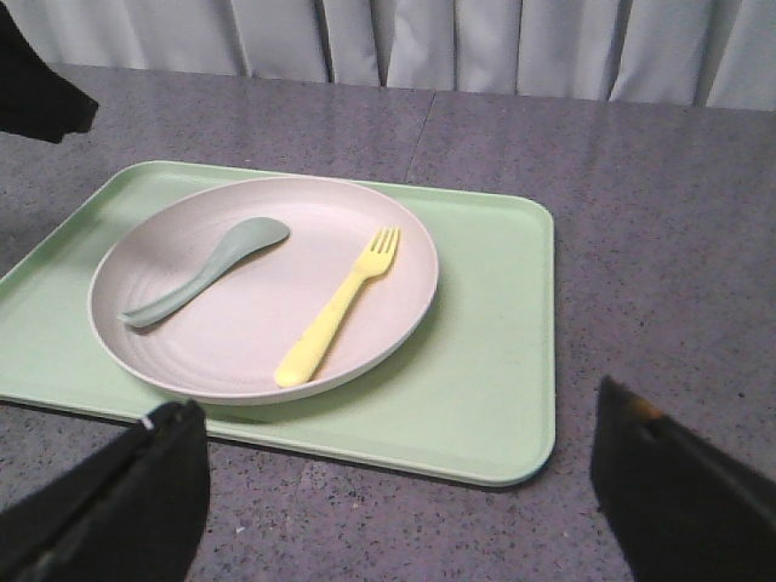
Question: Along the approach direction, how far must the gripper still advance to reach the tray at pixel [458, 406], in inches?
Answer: 7.6 in

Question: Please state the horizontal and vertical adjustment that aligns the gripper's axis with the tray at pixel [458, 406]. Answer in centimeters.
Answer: right 3.8 cm; down 11.7 cm

